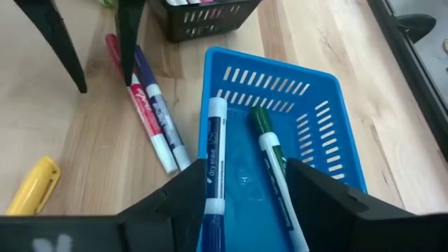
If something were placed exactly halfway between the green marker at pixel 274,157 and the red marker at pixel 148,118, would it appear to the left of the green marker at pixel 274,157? yes
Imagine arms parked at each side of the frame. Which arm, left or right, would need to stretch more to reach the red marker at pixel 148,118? right
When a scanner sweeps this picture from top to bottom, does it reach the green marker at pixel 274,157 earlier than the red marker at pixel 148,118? no
